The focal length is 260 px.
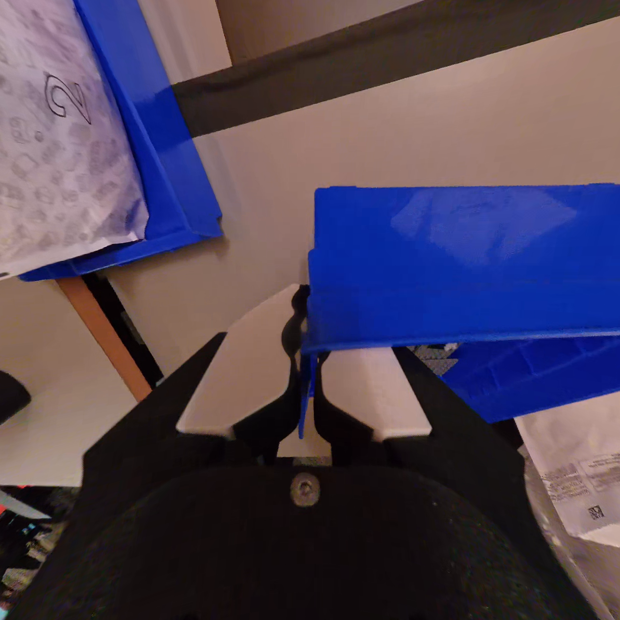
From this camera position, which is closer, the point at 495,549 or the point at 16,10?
the point at 495,549

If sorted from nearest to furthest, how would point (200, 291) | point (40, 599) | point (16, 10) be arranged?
point (40, 599) → point (16, 10) → point (200, 291)

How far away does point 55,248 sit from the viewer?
237 millimetres

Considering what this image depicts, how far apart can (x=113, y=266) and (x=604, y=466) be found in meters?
0.609

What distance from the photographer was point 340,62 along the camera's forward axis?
24.4 cm

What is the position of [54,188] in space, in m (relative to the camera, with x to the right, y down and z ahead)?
(-0.217, -0.103, 0.221)

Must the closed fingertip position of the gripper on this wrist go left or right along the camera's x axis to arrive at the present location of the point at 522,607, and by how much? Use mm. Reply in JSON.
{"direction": "right", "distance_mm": 31}

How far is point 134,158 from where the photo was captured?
0.303 m

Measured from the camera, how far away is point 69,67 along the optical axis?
213mm

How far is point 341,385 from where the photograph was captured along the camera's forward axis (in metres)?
0.075

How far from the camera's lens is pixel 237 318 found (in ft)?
1.287

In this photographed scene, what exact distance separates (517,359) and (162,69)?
1.440 feet

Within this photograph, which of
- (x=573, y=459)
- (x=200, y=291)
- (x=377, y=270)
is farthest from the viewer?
(x=200, y=291)

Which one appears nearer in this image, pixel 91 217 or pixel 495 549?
pixel 495 549

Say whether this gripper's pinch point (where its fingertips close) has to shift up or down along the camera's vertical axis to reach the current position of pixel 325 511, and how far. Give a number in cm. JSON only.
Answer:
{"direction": "down", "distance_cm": 4.5}

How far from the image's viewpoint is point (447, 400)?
72 millimetres

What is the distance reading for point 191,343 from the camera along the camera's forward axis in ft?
1.399

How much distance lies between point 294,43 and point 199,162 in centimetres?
14.6

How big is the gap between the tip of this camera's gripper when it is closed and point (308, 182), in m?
0.203

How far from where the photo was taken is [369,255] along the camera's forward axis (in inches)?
4.24

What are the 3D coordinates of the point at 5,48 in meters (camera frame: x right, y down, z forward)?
(-0.194, -0.166, 0.165)

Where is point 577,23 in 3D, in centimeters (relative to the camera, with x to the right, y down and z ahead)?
(22.0, -23.6, 21.4)

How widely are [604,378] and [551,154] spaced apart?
21.9 cm

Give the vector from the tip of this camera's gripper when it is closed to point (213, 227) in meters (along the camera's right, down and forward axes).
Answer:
(-0.105, -0.082, 0.143)

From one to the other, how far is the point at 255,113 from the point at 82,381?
18.02 inches

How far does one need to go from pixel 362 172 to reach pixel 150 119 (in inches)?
7.92

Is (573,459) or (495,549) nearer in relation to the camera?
(495,549)
